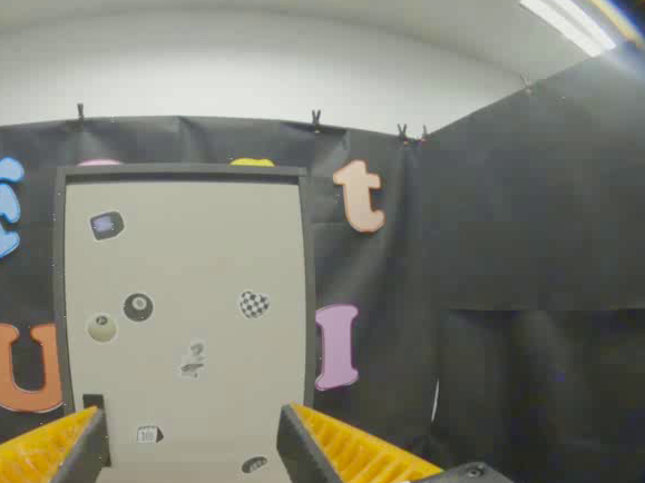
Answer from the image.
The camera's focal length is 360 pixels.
Question: What's the range from the camera to the shoe cabinet at column 189, row 355?
Answer: 1.5 feet

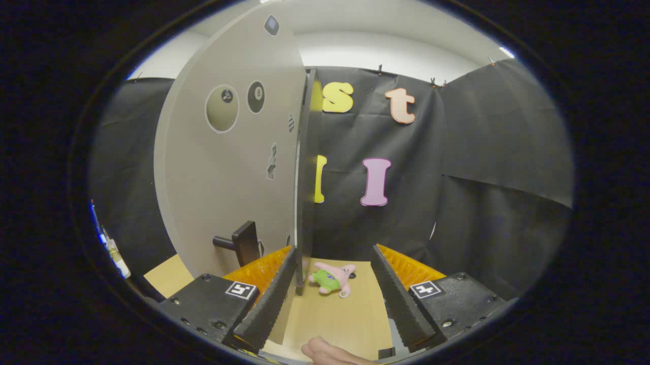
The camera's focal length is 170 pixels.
Question: What's the range from the camera to the point at column 434, row 108?
Answer: 2.6 feet

